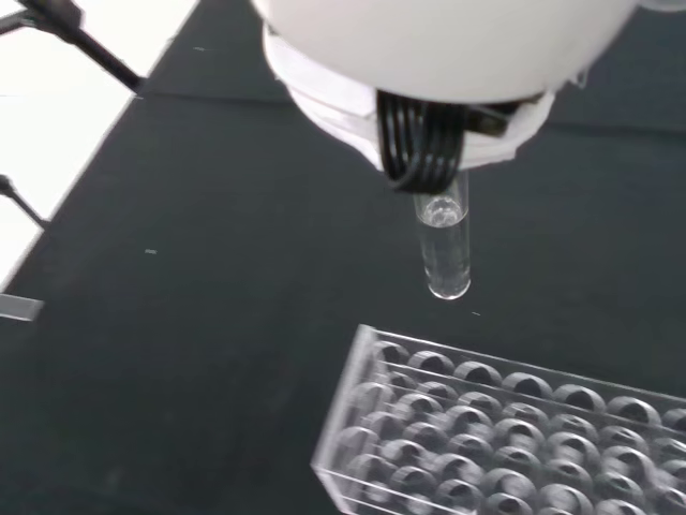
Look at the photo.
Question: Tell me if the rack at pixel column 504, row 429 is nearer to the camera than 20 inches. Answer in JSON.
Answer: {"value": true}

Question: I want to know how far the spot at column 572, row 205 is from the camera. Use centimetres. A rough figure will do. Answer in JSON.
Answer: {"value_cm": 47}

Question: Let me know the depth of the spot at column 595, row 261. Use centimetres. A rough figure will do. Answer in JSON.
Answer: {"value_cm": 44}

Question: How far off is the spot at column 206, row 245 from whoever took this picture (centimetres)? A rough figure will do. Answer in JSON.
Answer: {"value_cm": 50}

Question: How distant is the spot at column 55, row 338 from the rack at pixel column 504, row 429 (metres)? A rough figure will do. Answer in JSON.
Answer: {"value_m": 0.32}

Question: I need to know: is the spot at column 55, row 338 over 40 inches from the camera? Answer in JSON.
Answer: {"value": false}

